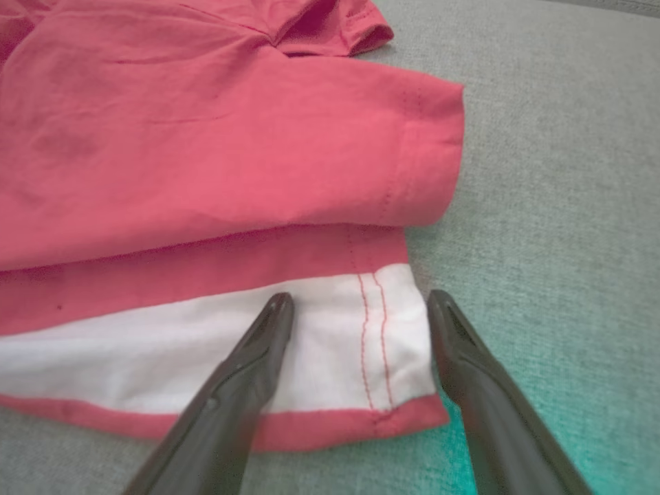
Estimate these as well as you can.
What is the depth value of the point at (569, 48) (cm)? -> About 17.6cm.
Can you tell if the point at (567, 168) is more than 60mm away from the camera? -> Yep.
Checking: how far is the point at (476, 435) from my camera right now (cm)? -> About 6.4cm.
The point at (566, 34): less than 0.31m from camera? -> Yep.
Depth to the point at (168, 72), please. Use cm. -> About 14.2cm.
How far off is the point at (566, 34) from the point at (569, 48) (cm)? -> About 1.8cm.
